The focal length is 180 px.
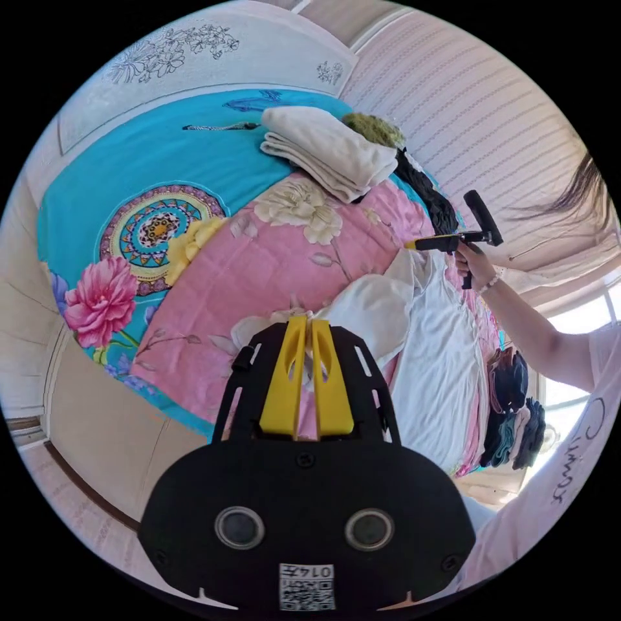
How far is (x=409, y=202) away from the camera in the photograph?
0.62 metres

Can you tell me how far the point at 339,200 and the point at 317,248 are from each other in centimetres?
20.0

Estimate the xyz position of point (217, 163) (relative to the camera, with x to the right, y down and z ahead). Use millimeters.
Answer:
(-206, -324, 273)

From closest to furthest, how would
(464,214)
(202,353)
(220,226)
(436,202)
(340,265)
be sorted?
(202,353), (220,226), (340,265), (436,202), (464,214)

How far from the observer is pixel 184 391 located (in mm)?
187

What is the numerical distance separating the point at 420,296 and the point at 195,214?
0.53 meters

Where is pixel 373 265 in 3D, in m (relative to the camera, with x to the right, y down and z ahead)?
(0.132, -0.113, 0.385)

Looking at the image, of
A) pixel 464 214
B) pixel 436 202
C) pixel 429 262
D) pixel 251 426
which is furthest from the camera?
pixel 464 214

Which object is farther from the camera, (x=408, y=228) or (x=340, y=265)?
(x=408, y=228)

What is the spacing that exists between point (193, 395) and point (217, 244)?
0.21 meters

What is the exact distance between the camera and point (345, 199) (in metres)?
0.39

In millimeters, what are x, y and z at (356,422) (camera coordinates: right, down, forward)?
(16, 41, 63)

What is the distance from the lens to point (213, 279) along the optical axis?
0.733 ft

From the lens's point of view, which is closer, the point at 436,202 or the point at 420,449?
the point at 420,449

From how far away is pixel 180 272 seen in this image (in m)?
0.21

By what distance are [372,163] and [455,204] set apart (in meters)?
2.00

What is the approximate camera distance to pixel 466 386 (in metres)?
0.52

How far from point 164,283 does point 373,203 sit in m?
0.55

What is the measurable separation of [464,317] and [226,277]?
2.770 feet

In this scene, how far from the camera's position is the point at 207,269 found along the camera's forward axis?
0.22 m

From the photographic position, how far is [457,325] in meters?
0.55

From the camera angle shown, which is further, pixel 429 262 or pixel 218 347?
pixel 429 262

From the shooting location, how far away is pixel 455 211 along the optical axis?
127.6 cm
